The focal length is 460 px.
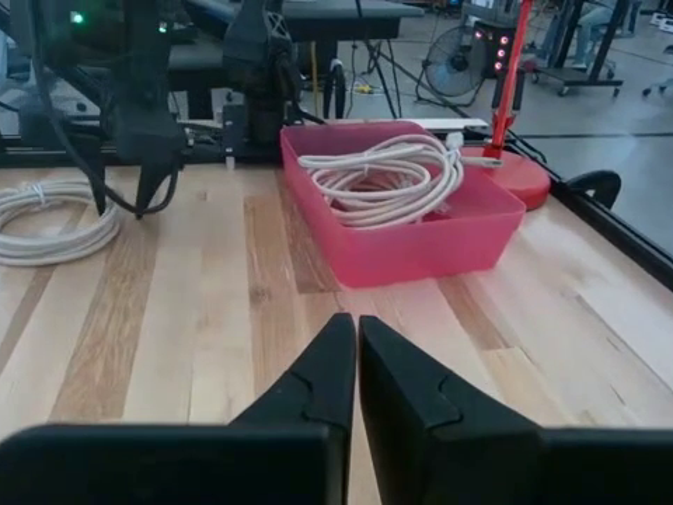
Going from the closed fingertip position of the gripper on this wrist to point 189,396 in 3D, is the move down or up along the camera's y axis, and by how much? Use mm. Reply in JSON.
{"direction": "down", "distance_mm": 76}

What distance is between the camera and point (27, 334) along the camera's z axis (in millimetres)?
331

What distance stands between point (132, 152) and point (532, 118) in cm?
395.3

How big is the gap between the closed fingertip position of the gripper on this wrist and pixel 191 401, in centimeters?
22.6

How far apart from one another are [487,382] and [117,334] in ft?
0.907

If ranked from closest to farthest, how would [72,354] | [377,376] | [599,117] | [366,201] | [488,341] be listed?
[377,376]
[72,354]
[488,341]
[366,201]
[599,117]

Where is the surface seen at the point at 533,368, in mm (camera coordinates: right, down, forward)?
(145, 86, 344)

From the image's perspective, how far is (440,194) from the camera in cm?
42.6

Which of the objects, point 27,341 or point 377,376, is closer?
point 377,376

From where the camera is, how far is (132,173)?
0.572 metres

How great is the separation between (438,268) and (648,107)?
4886 mm

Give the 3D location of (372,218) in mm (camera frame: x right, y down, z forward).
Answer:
(32, -31, 420)

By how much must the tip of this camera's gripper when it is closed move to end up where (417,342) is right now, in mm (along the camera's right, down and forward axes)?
(57, 50, 248)

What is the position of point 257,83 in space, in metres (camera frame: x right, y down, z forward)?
(-0.102, -0.215, 0.579)

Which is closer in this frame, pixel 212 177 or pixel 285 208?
pixel 285 208

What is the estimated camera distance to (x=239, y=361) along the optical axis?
32.8 centimetres

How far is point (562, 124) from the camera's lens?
3.722m

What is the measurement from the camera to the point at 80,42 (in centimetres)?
35.6

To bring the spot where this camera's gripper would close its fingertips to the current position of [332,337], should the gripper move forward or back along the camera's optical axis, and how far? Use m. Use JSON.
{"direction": "back", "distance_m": 0.020}

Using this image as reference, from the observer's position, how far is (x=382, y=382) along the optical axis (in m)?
0.078

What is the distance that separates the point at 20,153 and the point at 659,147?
4.004m

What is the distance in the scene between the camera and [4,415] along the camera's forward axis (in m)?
0.273

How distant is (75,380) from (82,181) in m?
0.289

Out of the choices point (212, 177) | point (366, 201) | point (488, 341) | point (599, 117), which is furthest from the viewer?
point (599, 117)

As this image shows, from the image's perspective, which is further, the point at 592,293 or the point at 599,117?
the point at 599,117

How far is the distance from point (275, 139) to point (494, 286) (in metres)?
0.354

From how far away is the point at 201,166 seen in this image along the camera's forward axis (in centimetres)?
60.1
